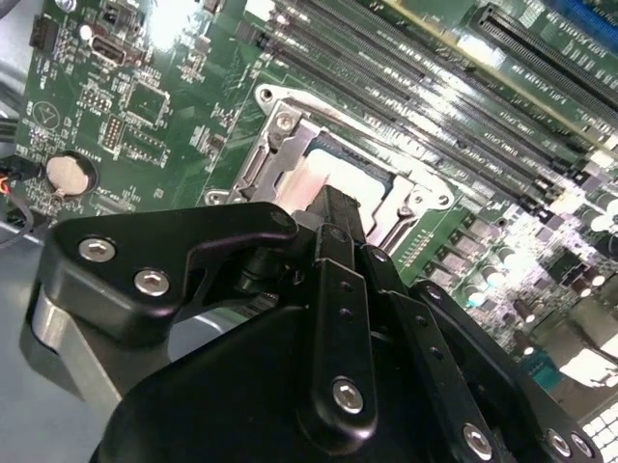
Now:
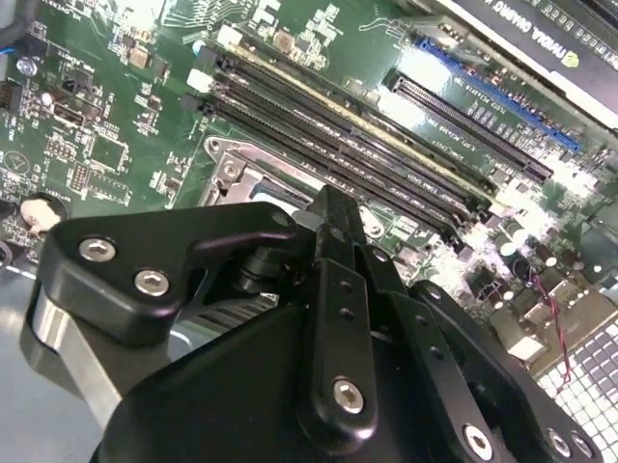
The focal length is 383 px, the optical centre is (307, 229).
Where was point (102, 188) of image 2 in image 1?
[137, 146]
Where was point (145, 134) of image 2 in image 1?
[189, 81]
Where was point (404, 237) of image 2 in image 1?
[475, 210]
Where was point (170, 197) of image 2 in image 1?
[212, 157]
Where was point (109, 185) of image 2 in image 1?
[145, 142]
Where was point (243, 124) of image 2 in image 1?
[302, 68]
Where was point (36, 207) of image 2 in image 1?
[63, 167]
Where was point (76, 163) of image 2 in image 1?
[111, 116]
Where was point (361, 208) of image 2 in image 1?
[429, 172]
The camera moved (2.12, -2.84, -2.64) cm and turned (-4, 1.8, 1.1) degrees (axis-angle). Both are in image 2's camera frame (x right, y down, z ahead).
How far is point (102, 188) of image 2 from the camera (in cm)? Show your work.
Same point in image 1: (137, 146)
Lens distortion: small
With the camera's turn undone = (137, 146) rotated by (4, -1.8, -1.1) degrees = (117, 120)
Disparity in y = 120 - 188 = -68 px
Pixels from centre = 120 - 229 = -109 px
Depth = (focal length * move down - pixels from centre * move ahead) / disparity = (383 * (-2.84) - (-109) * (-2.64)) / (-68) = (-1087.72 - 287.76) / (-68) = -1375.48 / (-68) = 20.2 cm
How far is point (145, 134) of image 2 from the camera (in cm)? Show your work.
Same point in image 1: (189, 81)
Lens distortion: small
With the camera's turn undone = (189, 81) rotated by (4, -1.8, -1.1) degrees = (169, 50)
Disparity in y = 50 - 134 = -84 px
Pixels from centre = 50 - 229 = -179 px
Depth = (focal length * move down - pixels from centre * move ahead) / disparity = (383 * (-2.84) - (-179) * (-2.64)) / (-84) = (-1087.72 - 472.56) / (-84) = -1560.28 / (-84) = 18.6 cm
